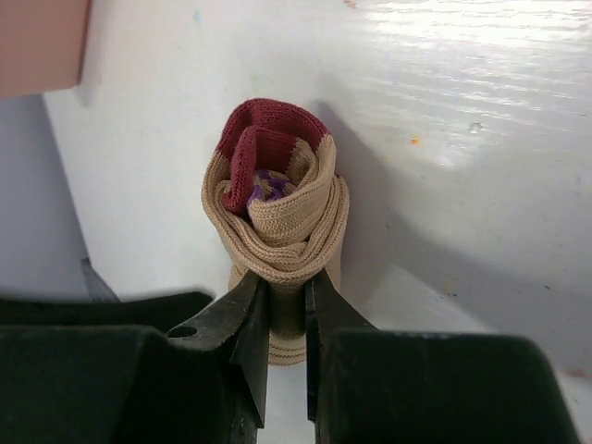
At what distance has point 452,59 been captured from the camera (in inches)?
4.47

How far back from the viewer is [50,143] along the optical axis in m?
0.529

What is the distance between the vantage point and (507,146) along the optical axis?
0.110 metres

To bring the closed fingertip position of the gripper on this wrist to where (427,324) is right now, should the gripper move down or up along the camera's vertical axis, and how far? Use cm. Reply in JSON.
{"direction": "down", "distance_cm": 2.6}

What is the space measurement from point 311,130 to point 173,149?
0.529ft

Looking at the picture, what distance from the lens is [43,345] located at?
0.033 meters

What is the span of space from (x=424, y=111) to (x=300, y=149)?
1.86 inches

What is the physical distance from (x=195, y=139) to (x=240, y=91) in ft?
0.201

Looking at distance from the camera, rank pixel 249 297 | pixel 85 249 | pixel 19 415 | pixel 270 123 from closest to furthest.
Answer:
pixel 19 415 < pixel 249 297 < pixel 270 123 < pixel 85 249

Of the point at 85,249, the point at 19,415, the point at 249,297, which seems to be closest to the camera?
the point at 19,415

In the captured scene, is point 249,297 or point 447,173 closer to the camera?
point 249,297

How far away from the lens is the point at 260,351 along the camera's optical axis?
9.8cm

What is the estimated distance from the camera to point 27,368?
0.032m

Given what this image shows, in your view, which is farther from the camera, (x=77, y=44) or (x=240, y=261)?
(x=77, y=44)

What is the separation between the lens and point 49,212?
0.561m

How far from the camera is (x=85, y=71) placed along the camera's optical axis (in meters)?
0.339

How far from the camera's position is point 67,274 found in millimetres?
614

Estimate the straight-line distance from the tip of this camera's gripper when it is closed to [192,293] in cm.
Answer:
7.8

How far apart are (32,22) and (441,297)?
336 millimetres

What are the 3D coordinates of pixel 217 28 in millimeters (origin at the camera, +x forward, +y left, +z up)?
(187, 44, 99)

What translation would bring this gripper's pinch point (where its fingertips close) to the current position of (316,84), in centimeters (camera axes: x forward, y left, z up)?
(0.5, -1.1, 7.6)

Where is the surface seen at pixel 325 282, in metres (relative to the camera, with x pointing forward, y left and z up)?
(0.113, -0.007, -0.019)

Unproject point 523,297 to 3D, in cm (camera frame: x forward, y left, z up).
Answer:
(12.1, -7.4, -2.6)

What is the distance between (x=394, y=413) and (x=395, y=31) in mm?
126

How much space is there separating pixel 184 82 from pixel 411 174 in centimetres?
16.1

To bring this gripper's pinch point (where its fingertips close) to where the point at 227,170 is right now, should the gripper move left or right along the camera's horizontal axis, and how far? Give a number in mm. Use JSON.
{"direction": "left", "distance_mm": 23}

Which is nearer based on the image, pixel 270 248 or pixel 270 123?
pixel 270 248
